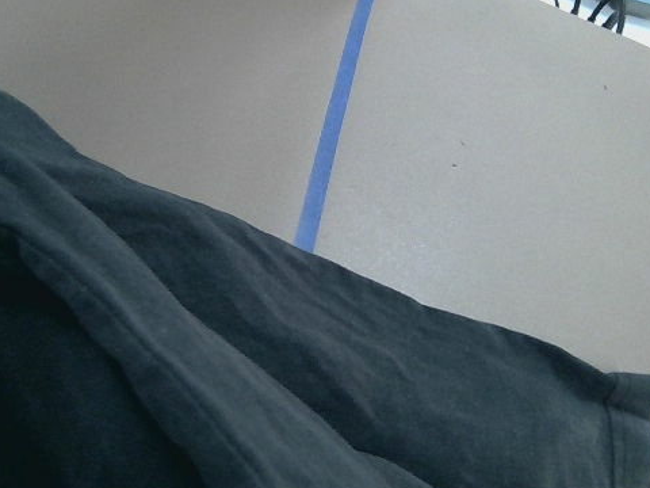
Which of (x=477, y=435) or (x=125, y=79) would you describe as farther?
(x=125, y=79)

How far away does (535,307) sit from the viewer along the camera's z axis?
12.72 inches

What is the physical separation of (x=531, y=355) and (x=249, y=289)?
0.139m

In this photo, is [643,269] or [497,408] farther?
[643,269]

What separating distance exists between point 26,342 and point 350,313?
0.441ft

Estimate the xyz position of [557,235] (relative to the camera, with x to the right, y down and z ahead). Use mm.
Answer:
(131, -5, 359)

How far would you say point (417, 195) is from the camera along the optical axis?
13.37 inches

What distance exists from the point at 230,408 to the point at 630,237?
0.296m

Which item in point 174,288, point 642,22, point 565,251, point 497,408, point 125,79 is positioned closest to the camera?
point 174,288

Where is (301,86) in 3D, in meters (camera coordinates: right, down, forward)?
(-0.014, -0.089, 0.358)

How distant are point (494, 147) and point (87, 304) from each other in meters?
0.275

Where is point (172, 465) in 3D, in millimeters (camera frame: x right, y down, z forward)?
(-43, 63, 175)

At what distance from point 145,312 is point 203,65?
190 millimetres

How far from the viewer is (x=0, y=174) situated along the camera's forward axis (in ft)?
0.662

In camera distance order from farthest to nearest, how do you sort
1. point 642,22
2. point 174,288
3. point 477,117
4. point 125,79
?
point 642,22
point 477,117
point 125,79
point 174,288

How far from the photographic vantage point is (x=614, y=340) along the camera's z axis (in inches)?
12.95

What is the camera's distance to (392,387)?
0.849ft

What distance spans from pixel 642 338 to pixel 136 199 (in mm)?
267

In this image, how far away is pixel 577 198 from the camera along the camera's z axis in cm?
38.4

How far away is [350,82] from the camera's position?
1.228ft

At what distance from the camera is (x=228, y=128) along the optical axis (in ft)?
1.054

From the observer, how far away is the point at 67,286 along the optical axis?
0.188m
